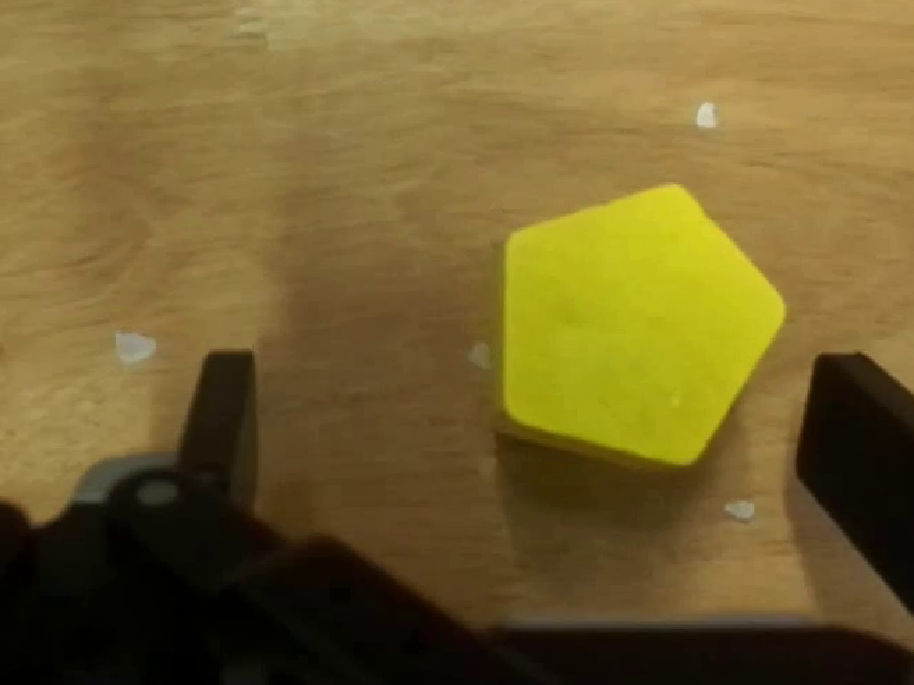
breadth of the yellow block at (x=640, y=329) - 0.038 meters
depth reading for the yellow block at (x=640, y=329) - 0.141 meters
